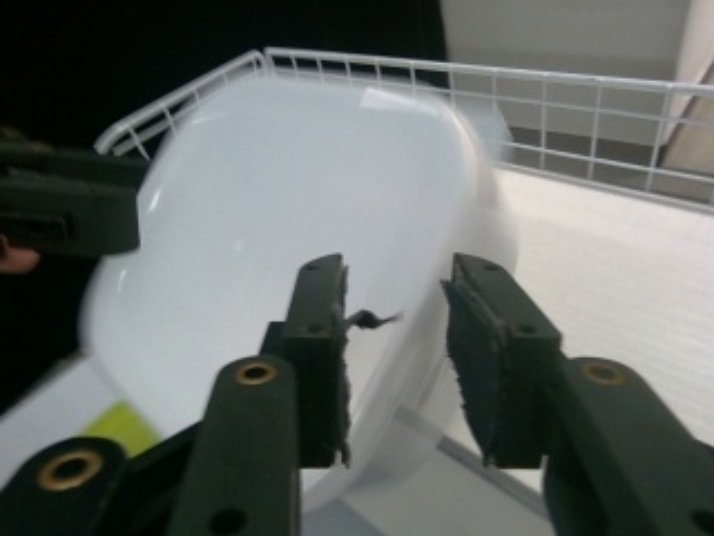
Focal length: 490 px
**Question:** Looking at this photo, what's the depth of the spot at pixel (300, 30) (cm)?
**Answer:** About 131.5cm.

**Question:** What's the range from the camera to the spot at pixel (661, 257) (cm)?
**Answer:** About 19.5cm.

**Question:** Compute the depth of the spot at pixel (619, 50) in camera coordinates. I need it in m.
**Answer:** About 1.511m.

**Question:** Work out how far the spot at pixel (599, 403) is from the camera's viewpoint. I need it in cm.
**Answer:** About 6.1cm.

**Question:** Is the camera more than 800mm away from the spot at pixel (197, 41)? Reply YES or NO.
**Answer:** YES.

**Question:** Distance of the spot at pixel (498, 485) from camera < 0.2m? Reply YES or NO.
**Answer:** NO.

